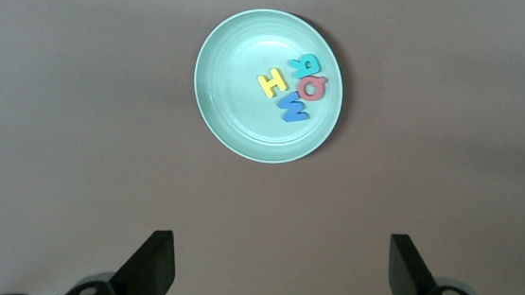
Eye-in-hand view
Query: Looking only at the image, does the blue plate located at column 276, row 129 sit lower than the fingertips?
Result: No.
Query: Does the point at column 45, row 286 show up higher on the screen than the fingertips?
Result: No.
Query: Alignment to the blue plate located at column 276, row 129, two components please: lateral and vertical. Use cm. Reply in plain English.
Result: For the TCP to aim directly at the blue plate, the required in-plane correction is 3.0 centimetres to the left and 1.2 centimetres up.
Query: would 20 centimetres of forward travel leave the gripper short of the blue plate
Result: yes
